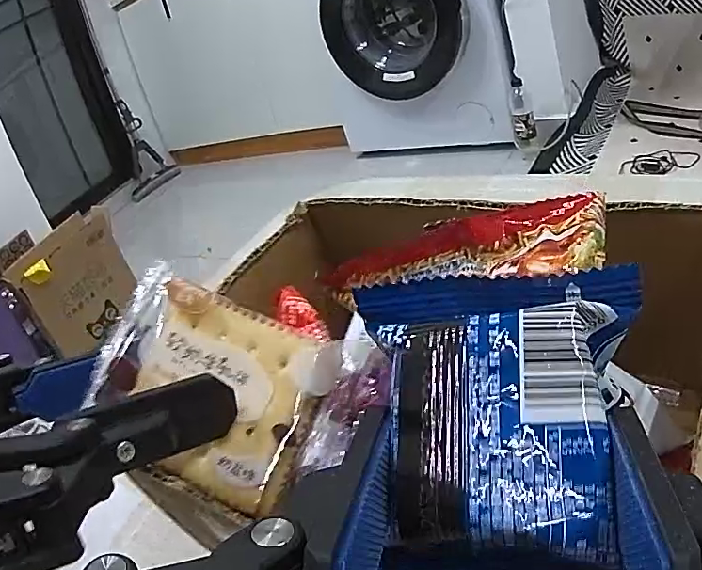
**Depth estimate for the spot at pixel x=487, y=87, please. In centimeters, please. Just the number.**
160.1

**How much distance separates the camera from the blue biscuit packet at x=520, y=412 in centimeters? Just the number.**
10.6

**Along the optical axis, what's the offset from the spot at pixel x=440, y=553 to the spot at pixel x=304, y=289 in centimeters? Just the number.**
17.8

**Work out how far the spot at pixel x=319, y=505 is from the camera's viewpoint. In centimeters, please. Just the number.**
8.6

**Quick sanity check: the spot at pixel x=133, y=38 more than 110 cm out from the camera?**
yes

